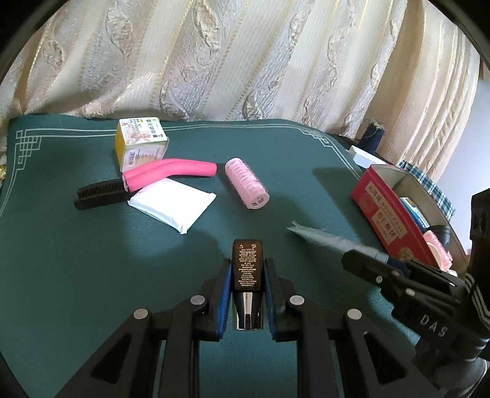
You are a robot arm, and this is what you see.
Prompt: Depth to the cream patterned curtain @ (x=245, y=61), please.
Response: 248 millimeters

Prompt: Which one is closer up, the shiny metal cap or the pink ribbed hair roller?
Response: the shiny metal cap

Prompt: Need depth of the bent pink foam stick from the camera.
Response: 195 millimeters

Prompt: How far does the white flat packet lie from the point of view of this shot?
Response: 177 millimeters

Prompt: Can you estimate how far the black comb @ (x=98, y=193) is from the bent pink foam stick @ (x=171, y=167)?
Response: 94 millimeters

